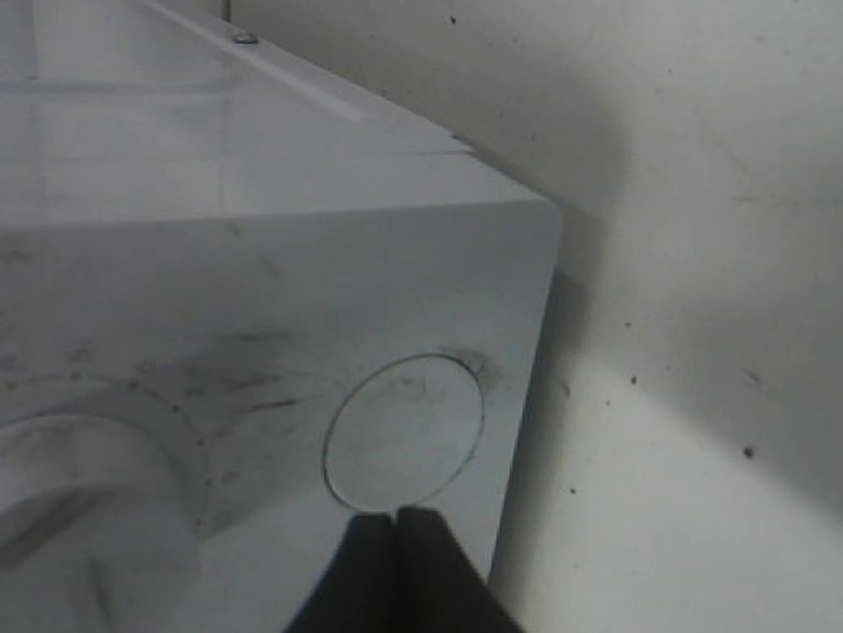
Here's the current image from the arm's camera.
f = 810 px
Edge to edge, the round button spans 36 millimetres.
